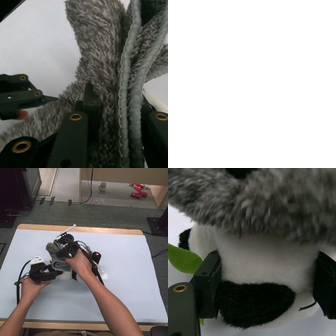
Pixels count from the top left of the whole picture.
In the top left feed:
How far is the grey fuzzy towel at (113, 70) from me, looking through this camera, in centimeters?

About 8.3 centimeters.

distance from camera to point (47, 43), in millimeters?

Approximately 278 millimeters.

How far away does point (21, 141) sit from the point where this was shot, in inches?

2.4 inches.

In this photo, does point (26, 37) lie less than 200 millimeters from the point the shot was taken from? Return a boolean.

False

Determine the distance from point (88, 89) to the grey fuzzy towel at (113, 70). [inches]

roughly 0.8 inches

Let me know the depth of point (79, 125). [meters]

About 0.067 meters.

